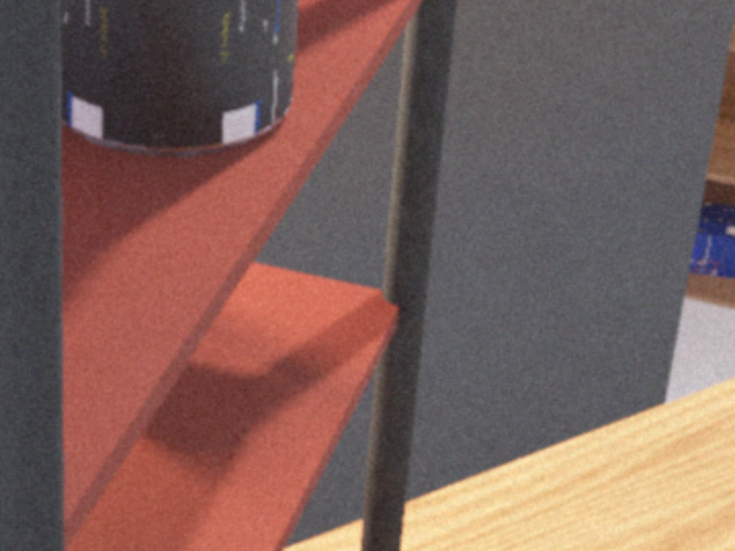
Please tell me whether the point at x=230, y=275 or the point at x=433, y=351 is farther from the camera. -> the point at x=433, y=351
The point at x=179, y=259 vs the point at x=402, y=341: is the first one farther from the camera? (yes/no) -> no
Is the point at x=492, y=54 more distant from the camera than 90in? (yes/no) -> no
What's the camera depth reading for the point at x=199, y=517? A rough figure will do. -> approximately 26in
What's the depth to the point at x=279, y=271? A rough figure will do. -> approximately 31in
